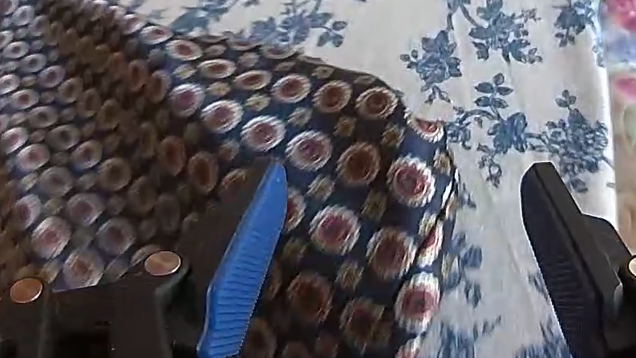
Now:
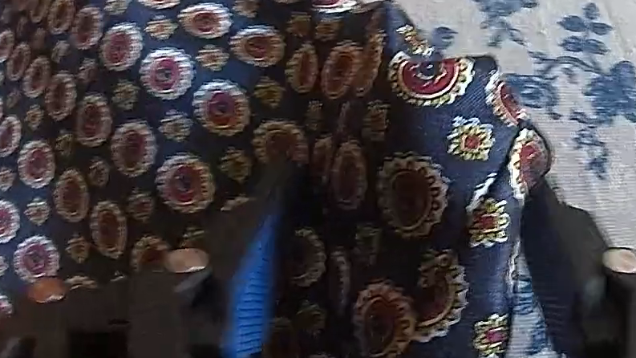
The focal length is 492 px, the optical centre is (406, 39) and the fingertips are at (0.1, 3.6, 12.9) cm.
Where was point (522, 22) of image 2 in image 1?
[449, 87]
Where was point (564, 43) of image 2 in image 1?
[477, 101]
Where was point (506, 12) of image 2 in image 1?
[438, 80]
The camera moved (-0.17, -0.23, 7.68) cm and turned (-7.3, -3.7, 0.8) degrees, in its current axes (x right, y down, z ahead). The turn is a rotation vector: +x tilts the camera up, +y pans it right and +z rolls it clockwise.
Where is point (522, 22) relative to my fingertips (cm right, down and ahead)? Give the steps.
In image 1: (449, 87)
Lens distortion: small
Corrected for the turn = (449, 87) rotated by (7.3, 3.7, -0.8) degrees = (481, 23)
Parallax in x = 481 − 522 = -41 px
Pixels from centre = 481 − 406 = 75 px
Depth = (focal length × move right − pixels from centre × move ahead) / parallax = (492 × (-0.17) − 75 × 7.68) / (-41) = (-83.64 − 576) / (-41) = -659.64 / (-41) = 16.1 cm
Right of the camera = (x − centre x) × depth / focal length = (522 − 406) × 16.1 / 492 = 3.8 cm
Down from the camera = (y − centre y) × depth / focal length = (22 − 39) × 16.1 / 492 = -0.6 cm
From the fingertips = (right, down, depth) − fingertips = (3.8, -0.6, 16.1) − (0.1, 3.6, 12.9) = (3.7, -4.2, 3.2) cm
Would the fingertips close on that exact spot? no
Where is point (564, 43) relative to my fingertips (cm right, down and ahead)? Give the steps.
In image 1: (477, 101)
Lens distortion: too large to triangulate
Depth ≈ 14.8 cm
Right of the camera = (x − centre x) × depth / focal length = (564 − 406) × 14.8 / 492 = 4.8 cm
Down from the camera = (y − centre y) × depth / focal length = (43 − 39) × 14.8 / 492 = 0.1 cm
From the fingertips = (right, down, depth) − fingertips = (4.8, 0.1, 14.8) − (0.1, 3.6, 12.9) = (4.7, -3.5, 1.9) cm
Would the fingertips close on that exact spot? no
